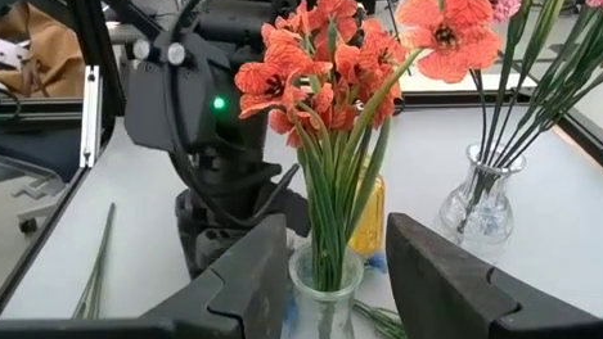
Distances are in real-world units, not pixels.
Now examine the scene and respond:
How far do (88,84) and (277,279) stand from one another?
626mm

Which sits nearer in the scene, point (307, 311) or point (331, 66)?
point (331, 66)

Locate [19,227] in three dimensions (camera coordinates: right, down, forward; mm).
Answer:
(-1133, 235, 1648)

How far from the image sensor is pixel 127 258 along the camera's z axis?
445mm

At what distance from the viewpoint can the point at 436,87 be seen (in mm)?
754

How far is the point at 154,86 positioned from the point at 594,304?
44.4 cm

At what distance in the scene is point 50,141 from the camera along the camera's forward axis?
117.9cm

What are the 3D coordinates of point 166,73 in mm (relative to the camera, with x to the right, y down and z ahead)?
(-82, -58, 250)

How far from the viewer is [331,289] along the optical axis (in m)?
0.247

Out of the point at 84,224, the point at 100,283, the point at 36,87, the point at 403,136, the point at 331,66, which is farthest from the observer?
the point at 36,87

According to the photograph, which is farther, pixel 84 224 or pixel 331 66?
pixel 84 224

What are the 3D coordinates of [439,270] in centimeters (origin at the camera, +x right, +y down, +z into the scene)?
(2.4, 1.8, 7.4)

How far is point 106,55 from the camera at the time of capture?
1.990 feet

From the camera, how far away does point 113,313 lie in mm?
390

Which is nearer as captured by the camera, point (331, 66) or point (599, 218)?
point (331, 66)

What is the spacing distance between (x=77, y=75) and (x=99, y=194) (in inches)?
37.80

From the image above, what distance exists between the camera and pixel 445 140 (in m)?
0.632

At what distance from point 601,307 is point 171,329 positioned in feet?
1.608

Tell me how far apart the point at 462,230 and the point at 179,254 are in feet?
0.967

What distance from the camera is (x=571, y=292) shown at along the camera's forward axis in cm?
41.8

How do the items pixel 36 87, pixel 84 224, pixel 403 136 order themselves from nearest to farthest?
pixel 84 224
pixel 403 136
pixel 36 87

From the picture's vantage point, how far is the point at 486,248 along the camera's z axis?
40.8 cm

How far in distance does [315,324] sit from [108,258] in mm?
279
